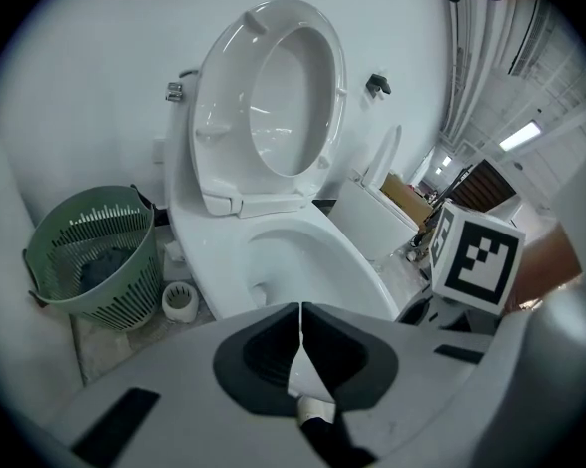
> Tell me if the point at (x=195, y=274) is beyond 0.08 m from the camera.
Yes.
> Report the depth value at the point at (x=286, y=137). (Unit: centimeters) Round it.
31 cm.
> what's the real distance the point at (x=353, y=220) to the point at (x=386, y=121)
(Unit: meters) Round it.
1.00 m.
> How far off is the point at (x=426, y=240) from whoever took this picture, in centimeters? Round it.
156 cm.
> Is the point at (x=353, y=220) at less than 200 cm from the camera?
Yes.
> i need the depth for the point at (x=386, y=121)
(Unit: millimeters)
1038 mm.
